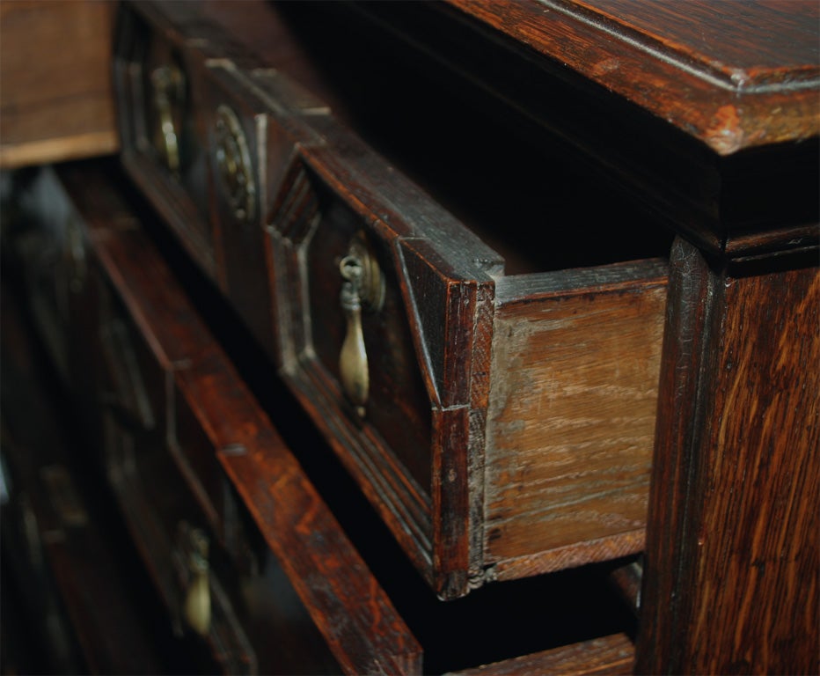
Distance (the surface at x=666, y=174, the brass hardware at x=353, y=305) (cm) = 16.1
Distance (the surface at x=351, y=516, the round brass escutcheon at x=234, y=164) (cm) = 20.5
Distance (the surface at x=445, y=528, the surface at x=376, y=131) (cm) = 39.7
camera range to the brass hardware at x=353, y=305 (cm) = 74.2
